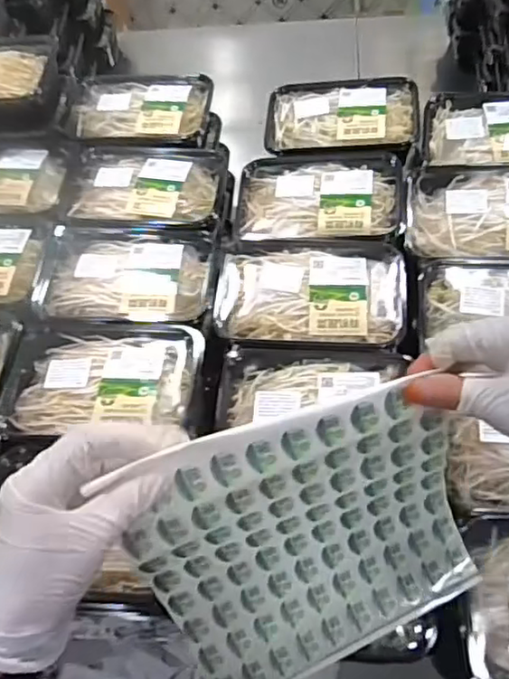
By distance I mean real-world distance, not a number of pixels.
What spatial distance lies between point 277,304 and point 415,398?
27.6 cm

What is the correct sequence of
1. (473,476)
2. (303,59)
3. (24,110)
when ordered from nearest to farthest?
(473,476)
(24,110)
(303,59)

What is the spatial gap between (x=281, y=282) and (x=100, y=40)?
892mm

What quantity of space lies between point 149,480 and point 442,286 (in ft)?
1.25

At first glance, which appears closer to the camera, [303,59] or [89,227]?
[89,227]

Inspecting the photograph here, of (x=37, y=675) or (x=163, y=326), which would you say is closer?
(x=37, y=675)

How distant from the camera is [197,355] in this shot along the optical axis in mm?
592

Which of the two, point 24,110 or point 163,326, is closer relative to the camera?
point 163,326

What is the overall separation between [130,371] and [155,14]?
2.44 metres

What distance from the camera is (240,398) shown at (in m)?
0.58

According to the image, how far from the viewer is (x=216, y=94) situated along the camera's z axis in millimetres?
2394

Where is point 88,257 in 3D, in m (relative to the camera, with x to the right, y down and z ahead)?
(-0.179, -0.090, 0.669)

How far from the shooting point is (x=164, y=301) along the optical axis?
2.089ft

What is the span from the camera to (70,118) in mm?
806

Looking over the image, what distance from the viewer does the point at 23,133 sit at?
782mm

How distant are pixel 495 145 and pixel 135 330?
45.8cm

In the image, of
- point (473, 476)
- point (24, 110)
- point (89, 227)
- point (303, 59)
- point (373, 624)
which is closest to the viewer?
point (373, 624)

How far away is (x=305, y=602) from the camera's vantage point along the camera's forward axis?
1.459 ft

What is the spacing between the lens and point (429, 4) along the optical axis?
1879mm

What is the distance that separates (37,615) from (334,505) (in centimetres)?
19.0

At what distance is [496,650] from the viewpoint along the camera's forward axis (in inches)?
17.95

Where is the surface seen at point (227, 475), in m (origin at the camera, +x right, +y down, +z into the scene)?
(-0.015, 0.077, 0.350)

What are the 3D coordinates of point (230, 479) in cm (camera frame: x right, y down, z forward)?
(-1.3, 8.0, 35.2)
